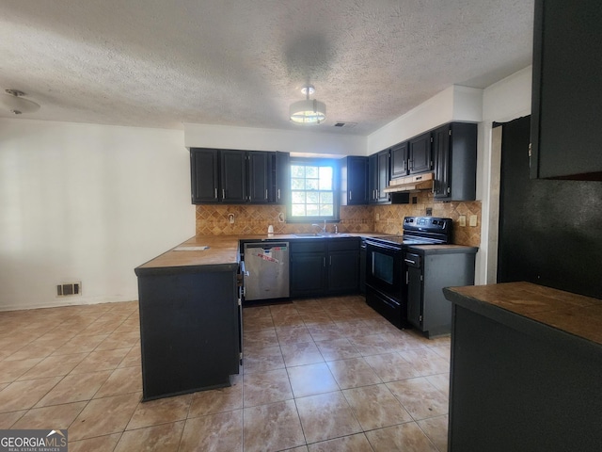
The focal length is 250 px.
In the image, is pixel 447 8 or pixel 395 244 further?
pixel 395 244

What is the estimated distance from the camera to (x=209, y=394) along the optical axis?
1.78 meters

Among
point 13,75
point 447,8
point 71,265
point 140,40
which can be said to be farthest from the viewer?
point 71,265

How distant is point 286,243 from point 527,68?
2969mm

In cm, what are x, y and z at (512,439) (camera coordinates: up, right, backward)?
(-75, 75, -89)

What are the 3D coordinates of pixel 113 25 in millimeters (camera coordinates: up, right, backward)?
(1307, -1227, -1652)

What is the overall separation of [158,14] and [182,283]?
1.71 meters

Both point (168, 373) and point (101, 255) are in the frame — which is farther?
point (101, 255)

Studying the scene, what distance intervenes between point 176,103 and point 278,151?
1464mm

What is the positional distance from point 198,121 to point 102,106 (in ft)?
3.47

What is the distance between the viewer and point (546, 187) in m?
1.63

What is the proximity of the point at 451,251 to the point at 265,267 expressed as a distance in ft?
7.34

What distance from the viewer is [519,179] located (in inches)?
76.2

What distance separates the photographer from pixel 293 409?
1.63m

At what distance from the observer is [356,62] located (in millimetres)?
2037

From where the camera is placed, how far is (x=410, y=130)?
3.10m

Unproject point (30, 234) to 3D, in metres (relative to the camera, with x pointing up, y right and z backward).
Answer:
(-0.11, -3.69, -3.45)

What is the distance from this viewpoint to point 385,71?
217 cm

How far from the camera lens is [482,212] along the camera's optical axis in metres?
2.50

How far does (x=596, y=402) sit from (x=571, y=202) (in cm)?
115

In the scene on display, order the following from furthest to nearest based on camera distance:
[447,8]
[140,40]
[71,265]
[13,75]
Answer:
[71,265] > [13,75] > [140,40] > [447,8]

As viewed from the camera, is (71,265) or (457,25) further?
(71,265)

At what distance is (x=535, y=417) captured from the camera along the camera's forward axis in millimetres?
824
